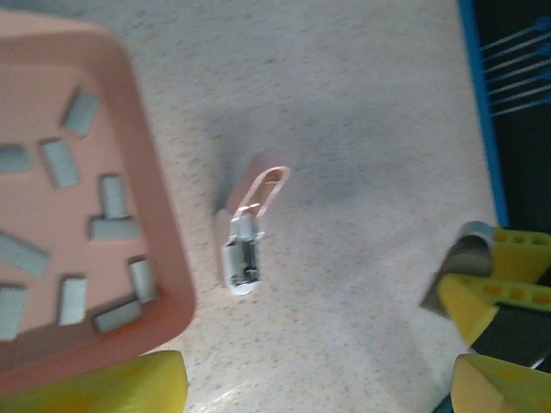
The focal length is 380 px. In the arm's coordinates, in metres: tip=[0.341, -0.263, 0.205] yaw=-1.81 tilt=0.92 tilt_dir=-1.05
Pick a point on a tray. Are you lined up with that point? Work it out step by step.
Tray: at (148, 195)
Where the gripper would land if lowered vertically: (110, 313)
Offset right in the image ≈ 0.013 m
Offset up in the image ≈ 0.073 m
Image right, in the arm's axes = (cos(yaw), sin(yaw)) = (cos(-1.81), sin(-1.81)) = (-0.237, -0.972)
Image up, in the arm's axes = (-sin(yaw), cos(yaw)) = (0.972, -0.237)
Move = offset right * image right + offset up * image up = 0.013 * (-0.237, -0.972) + 0.073 * (0.972, -0.237) = (0.068, -0.030) m
Goal = tip + move = (0.341, -0.263) + (0.068, -0.030) = (0.409, -0.293) m
Length of the move = sqrt(0.068^2 + (-0.030)^2) = 0.074 m
Lined up (within 0.02 m)? 0.074 >= 0.02, so no
